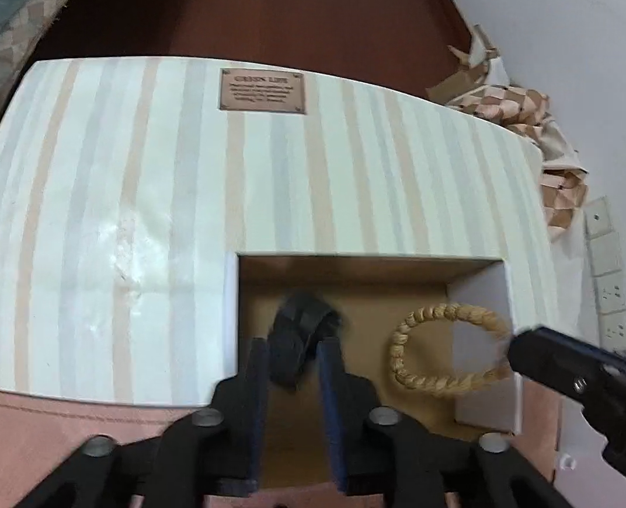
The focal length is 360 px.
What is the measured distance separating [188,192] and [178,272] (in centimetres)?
6.1

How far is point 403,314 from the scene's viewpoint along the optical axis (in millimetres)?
262

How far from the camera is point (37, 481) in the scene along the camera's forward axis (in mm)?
160

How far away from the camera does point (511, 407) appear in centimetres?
19.4

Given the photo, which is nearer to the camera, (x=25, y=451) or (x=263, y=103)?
(x=25, y=451)

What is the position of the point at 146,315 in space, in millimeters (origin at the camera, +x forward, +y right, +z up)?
(219, -111, -41)

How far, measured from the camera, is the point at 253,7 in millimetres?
918

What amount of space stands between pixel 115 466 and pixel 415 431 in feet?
0.227

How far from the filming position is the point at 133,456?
66 mm

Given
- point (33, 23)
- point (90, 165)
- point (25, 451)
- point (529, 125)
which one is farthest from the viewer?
point (529, 125)

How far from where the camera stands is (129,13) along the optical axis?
0.806 m

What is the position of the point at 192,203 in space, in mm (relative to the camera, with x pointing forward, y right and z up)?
(248, -87, 37)

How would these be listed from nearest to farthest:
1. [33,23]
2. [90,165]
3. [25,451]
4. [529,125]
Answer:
[25,451], [90,165], [33,23], [529,125]

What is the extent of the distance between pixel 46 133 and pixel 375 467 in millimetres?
326

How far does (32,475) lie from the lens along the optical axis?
0.526ft

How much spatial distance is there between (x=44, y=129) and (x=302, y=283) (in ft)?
0.842

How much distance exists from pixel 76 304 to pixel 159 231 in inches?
3.16

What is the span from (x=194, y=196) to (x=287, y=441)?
186mm

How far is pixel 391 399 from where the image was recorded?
0.788 feet

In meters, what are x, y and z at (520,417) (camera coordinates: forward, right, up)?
(0.188, 0.138, -0.106)

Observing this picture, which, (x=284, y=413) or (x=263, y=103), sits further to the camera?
(x=263, y=103)

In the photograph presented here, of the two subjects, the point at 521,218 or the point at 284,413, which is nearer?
the point at 284,413

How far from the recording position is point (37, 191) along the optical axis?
0.712 ft
